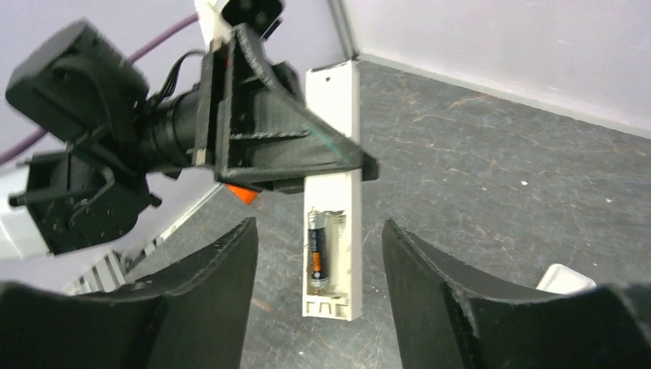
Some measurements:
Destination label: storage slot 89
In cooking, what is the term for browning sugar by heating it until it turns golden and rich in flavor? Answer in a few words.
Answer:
Caramelizing
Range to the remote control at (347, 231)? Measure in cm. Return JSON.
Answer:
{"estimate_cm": 18.4}
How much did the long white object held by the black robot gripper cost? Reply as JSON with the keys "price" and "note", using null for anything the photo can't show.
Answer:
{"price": null, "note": "The price can't be told from the photo."}
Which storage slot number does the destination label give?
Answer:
The destination label gives storage slot 89.
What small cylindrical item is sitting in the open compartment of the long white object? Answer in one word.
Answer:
Battery
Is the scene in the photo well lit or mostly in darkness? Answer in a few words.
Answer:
Well lit
